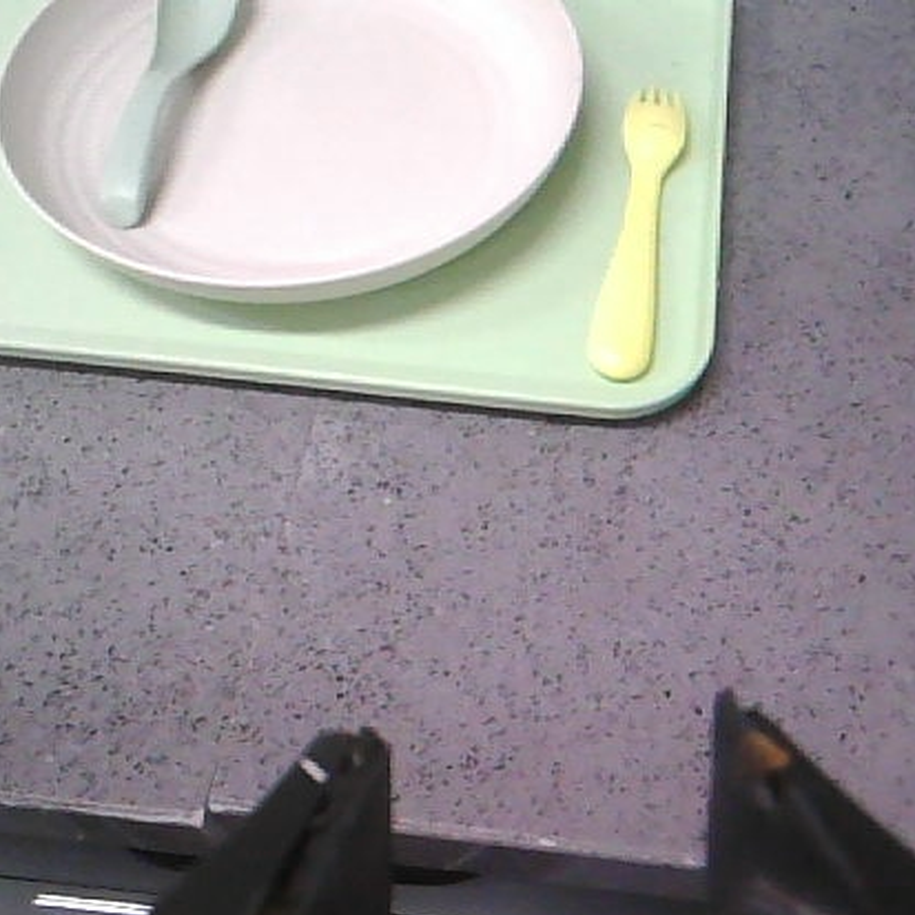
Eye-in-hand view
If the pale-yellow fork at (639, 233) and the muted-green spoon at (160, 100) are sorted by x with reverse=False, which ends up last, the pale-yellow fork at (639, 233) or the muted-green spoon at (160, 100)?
the pale-yellow fork
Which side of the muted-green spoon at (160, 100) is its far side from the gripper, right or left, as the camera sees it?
left
